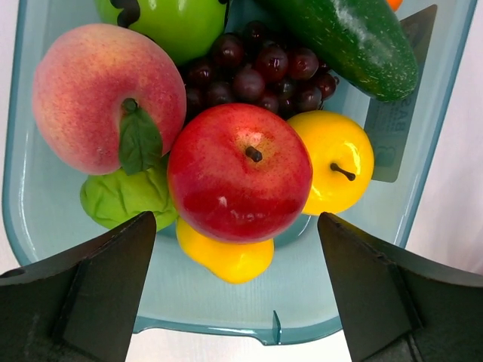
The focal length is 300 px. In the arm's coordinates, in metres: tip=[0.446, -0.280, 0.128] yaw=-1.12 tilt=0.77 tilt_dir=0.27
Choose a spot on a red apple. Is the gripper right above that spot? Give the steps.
Red apple: at (237, 173)
Where the gripper would land: (238, 221)
Gap right in the picture ~ -0.002 m
Gap up in the picture ~ 0.025 m
Picture right, in the arm's axes = (cos(yaw), sin(yaw)) = (cos(-1.12), sin(-1.12)) = (0.436, -0.900)
Picture up, in the arm's axes = (-sin(yaw), cos(yaw)) = (0.900, 0.436)
Move = gap right * picture right + gap up * picture up = -0.002 * (0.436, -0.900) + 0.025 * (0.900, 0.436) = (0.022, 0.013) m
Goal = tip + move = (0.446, -0.280) + (0.022, 0.013) = (0.468, -0.267) m
Length of the move = sqrt(0.022**2 + 0.013**2) = 0.026 m
Lined up (within 0.02 m)? 0.026 >= 0.02, so no
